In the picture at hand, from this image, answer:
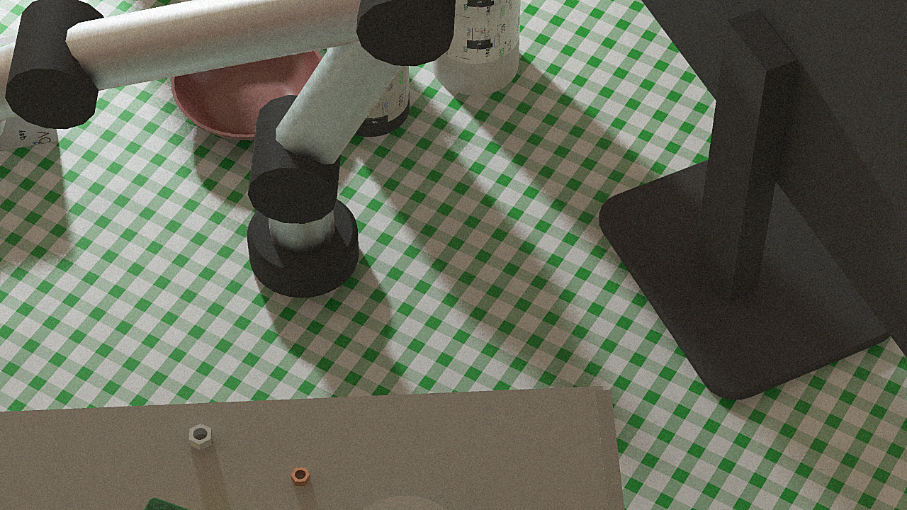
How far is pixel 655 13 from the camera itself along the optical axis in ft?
5.95

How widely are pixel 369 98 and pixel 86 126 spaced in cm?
37.4

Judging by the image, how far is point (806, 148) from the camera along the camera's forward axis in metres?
1.65

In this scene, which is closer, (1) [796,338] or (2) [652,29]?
(1) [796,338]

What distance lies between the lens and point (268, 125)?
174.0cm

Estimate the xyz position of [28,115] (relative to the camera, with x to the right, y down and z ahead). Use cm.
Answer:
(-31.7, -10.4, 170.0)

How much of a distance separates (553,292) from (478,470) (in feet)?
1.67

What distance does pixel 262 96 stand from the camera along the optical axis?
195.3 cm

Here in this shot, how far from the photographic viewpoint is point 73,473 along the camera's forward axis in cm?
133.4

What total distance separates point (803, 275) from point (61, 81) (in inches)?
23.88

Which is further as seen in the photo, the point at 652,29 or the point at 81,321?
the point at 652,29

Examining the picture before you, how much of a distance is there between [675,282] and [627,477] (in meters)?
0.18

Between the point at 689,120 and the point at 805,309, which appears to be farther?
the point at 689,120

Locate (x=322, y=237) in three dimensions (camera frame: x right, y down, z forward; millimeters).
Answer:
(-103, -14, 1802)

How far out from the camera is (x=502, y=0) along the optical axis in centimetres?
187.7

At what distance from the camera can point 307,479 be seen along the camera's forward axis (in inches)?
52.28

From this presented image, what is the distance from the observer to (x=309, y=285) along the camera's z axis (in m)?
1.81

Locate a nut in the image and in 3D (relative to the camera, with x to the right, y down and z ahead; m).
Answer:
[198, 431], at (-0.151, 0.105, 1.348)
